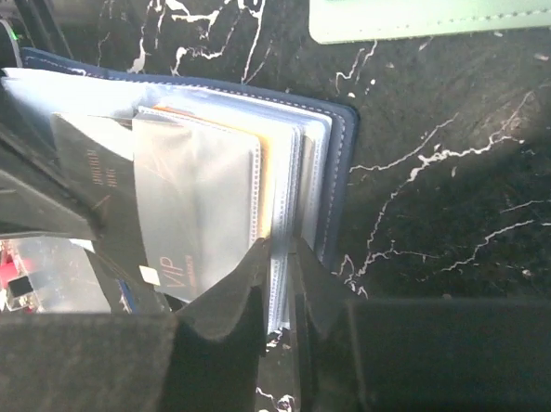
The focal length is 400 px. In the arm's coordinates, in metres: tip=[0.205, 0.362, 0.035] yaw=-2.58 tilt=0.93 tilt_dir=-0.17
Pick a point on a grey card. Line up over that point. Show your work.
Grey card: pixel (170, 218)
Where the gripper would land: (304, 224)
Error right in the picture ≈ -0.030 m
Error up in the picture ≈ 0.006 m
Picture right, in the arm's axes = (cos(yaw), sin(yaw)) = (cos(-2.58), sin(-2.58)) = (-0.846, -0.533)
Picture up, in the arm's axes = (-sin(yaw), cos(yaw)) = (0.533, -0.846)
Move = error right × picture right + error up × picture up = -0.030 × (-0.846, -0.533) + 0.006 × (0.533, -0.846) = (0.029, 0.011) m
Goal = tip + move = (0.205, 0.362) + (0.029, 0.011) = (0.234, 0.373) m
Distance to move = √(0.029² + 0.011²) = 0.031 m
Lined up before moving (within 0.02 m)? 0.031 ≥ 0.02, so no
